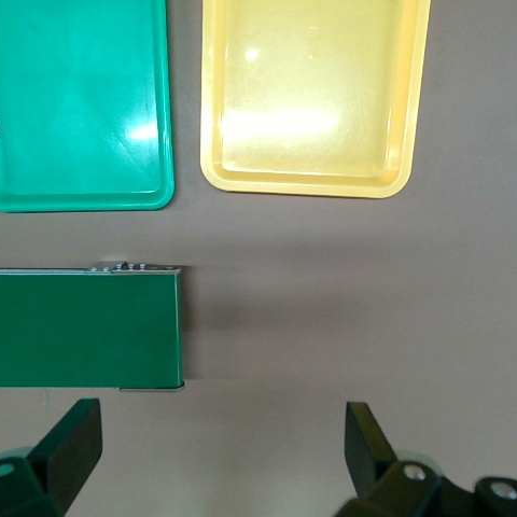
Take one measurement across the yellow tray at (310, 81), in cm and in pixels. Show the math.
Actual size ≈ 26.4 cm
Opposite edges: (203, 95), (418, 99)
Size in the image = √((418 - 203)² + (99 - 95)²) = 215 px
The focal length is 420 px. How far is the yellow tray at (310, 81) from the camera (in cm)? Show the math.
Distance = focal length × actual size / size in the image = 420 × 26.4 / 215 = 51.6 cm
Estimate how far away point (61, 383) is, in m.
0.526
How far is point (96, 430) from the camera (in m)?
0.146
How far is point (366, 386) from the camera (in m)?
0.607
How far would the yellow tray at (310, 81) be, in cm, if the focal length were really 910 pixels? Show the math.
Distance = focal length × actual size / size in the image = 910 × 26.4 / 215 = 111.7 cm
